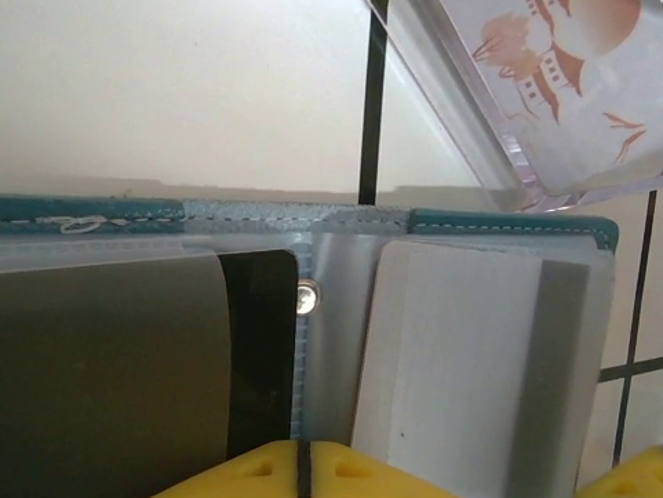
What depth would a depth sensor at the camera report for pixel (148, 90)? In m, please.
Roughly 0.077 metres
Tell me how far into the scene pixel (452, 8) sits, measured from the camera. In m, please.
Roughly 0.095 metres
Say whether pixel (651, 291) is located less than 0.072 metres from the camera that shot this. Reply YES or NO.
NO
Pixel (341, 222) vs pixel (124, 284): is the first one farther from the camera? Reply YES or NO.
YES
